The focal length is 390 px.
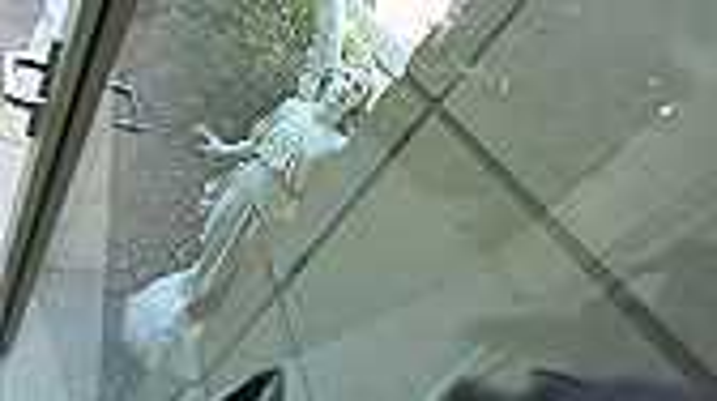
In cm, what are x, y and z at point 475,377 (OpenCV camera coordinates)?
(9.4, 14.1, 30.8)

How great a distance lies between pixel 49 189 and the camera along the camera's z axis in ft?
2.566

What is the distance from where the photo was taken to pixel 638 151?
0.234m

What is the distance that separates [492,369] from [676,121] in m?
0.206

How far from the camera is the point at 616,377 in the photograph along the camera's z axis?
0.775 ft

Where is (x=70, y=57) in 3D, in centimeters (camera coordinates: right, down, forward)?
(-43.2, -21.7, 58.1)

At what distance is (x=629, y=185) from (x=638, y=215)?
1.9 cm

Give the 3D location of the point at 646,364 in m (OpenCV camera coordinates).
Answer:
(0.170, 0.096, 0.227)

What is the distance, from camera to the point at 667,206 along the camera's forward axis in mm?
223

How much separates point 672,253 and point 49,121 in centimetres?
84.6

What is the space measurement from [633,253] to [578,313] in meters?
0.052

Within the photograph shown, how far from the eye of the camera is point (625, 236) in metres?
0.236

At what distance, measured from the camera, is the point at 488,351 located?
0.301m

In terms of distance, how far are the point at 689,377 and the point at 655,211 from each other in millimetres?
94

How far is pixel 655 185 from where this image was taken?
22.8 cm

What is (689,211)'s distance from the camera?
215 millimetres

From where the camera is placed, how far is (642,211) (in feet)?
0.758
